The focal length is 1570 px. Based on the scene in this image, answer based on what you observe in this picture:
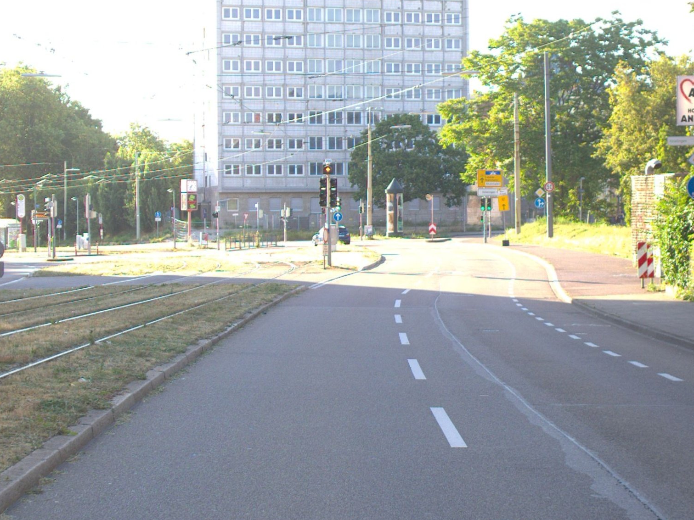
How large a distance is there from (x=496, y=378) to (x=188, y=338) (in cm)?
549

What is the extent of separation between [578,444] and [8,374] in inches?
244

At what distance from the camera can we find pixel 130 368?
17.2 metres

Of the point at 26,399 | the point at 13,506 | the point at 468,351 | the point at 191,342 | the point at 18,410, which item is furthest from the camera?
the point at 468,351

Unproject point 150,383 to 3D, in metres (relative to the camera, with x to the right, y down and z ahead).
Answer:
(-1.95, 1.22, 15.59)

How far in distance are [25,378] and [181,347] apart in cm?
535

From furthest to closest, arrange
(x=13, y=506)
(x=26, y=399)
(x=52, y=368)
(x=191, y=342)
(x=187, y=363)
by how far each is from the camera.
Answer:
(x=191, y=342)
(x=187, y=363)
(x=52, y=368)
(x=26, y=399)
(x=13, y=506)

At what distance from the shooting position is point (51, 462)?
10273mm

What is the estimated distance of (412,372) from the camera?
19.1m

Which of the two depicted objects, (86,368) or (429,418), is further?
(86,368)

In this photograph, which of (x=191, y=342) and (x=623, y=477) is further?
(x=191, y=342)

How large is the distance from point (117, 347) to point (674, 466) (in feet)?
32.6

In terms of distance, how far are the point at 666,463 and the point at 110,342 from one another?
1138 cm

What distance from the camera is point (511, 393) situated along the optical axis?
16658mm

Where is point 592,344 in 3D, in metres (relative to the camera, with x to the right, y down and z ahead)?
(3.98, 1.36, 25.56)

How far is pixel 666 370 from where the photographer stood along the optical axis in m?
20.1

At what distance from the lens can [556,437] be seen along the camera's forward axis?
12747mm

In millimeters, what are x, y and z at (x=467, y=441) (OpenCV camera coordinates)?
(957, 1427, 12478)

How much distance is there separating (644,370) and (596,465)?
363 inches

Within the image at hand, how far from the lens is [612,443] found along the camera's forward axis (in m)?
12.4

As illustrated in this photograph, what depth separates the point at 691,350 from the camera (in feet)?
78.8

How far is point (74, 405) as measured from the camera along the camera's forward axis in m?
12.9

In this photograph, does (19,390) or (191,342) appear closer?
(19,390)
